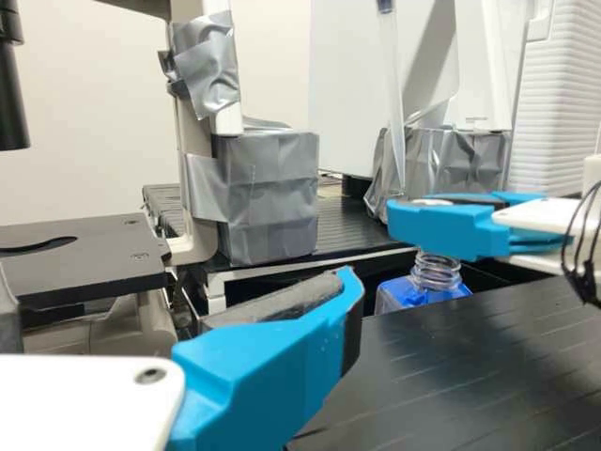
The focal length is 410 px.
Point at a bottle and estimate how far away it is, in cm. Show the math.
Location: (435, 281)
Edges: (379, 286), (458, 270)
Apparent size = √((458 − 379)² + (286 − 270)²) = 81 px
Actual size ≈ 6.9 cm
Depth = focal length × actual size ÷ apparent size = 410 × 6.9 ÷ 81 = 34.9 cm
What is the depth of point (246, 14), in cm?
108.5
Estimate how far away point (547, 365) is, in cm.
22.5
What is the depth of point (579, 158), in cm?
48.5
